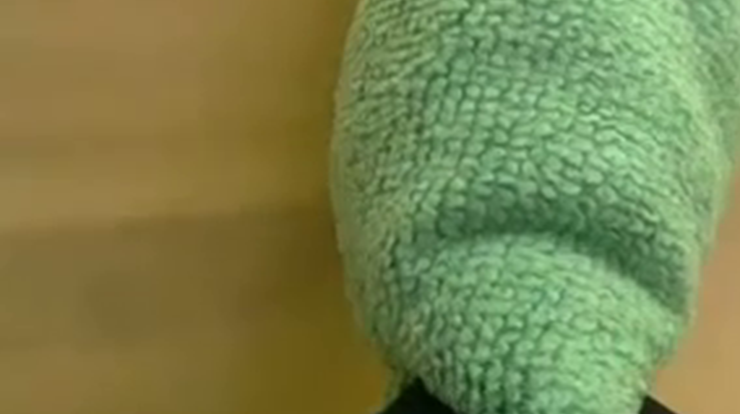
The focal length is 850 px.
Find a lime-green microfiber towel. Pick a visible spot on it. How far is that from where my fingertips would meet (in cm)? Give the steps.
Where the fingertips would meet: at (533, 409), depth ~ 11.0 cm
Lime-green microfiber towel: at (590, 9), depth ~ 9.4 cm
Ahead = object depth - fingertip depth = 9.4 - 11.0 = -1.6 cm
Right of the fingertips ~ 0.5 cm
Down from the fingertips ~ -4.7 cm
Total distance = sqrt(ahead**2 + right**2 + down**2) = sqrt((-1.6)**2 + 0.5**2 + (-4.7)**2) = 5.0 cm
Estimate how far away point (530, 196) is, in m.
0.087
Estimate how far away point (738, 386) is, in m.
0.171
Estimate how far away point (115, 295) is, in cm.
10.7
